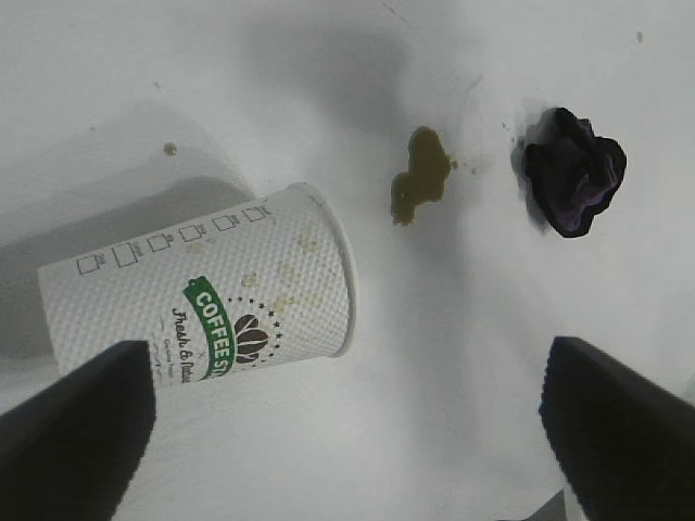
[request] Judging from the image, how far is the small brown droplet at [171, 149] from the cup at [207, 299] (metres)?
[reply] 0.098 m
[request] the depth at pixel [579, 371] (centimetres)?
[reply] 10.8 cm
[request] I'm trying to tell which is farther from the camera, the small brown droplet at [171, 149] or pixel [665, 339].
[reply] pixel [665, 339]
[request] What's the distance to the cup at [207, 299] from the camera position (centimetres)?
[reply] 22.2 cm
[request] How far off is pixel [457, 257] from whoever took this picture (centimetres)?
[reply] 41.7 cm
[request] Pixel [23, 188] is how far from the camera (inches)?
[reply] 9.8 in
